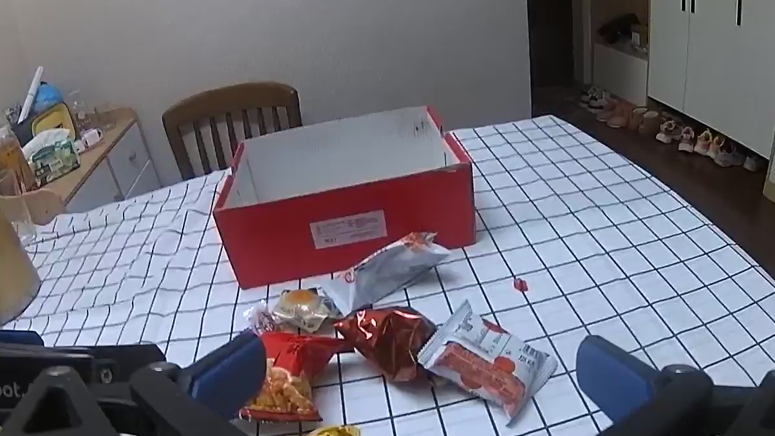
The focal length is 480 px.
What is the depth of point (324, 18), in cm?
128.2
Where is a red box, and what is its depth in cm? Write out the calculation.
Pixel: (310, 199)
Edges: (215, 220), (471, 169)
Size in pixels = √((471 - 215)² + (220 - 169)²) = 261 px
True size ≈ 27.3 cm
Depth = focal length · true size / size in pixels = 480 · 27.3 / 261 = 50.2 cm
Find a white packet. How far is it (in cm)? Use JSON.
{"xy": [474, 353], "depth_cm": 35.7}
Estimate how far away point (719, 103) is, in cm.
202.0
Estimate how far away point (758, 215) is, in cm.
175.2
